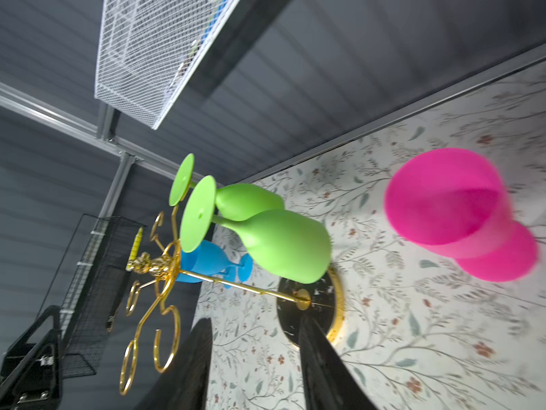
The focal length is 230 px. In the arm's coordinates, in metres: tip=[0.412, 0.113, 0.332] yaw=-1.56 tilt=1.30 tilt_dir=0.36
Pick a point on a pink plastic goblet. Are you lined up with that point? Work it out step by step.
Pink plastic goblet: pixel (446, 200)
Where the gripper would land if lowered straight down: (475, 365)
Offset right in the image ≈ 0.064 m, ignoring height (the point only appears left of the landing spot because of the viewpoint)
Offset up in the image ≈ 0.127 m
Image right, in the arm's axes = (cos(yaw), sin(yaw)) = (cos(-1.56), sin(-1.56)) = (0.011, -1.000)
Image up, in the arm's axes = (-sin(yaw), cos(yaw)) = (1.000, 0.011)
Move = offset right · image right + offset up · image up = 0.064 · (0.011, -1.000) + 0.127 · (1.000, 0.011) = (0.128, -0.063) m
Goal = tip + move = (0.412, 0.113) + (0.128, -0.063) = (0.540, 0.050) m
Distance to move = √(0.128² + (-0.063)²) = 0.143 m
Lined up (within 0.02 m)? 0.143 ≥ 0.02, so no
